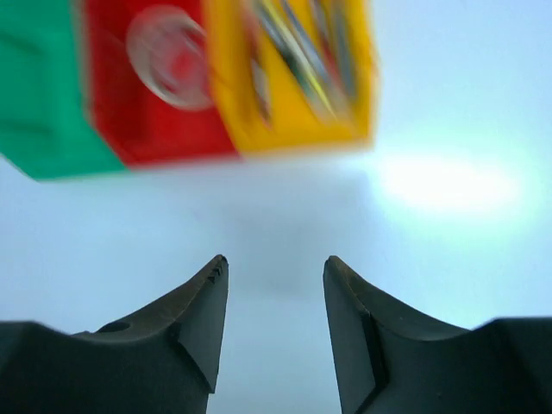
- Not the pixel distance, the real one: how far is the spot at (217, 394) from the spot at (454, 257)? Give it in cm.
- Approximately 28.4 cm
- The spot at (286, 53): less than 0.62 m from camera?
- Yes
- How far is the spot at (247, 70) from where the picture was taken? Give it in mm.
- Approximately 297 mm
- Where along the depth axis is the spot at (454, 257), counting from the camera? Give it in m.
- Approximately 0.312 m
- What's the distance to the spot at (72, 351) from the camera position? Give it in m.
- Approximately 0.041 m
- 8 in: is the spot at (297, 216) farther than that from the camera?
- Yes
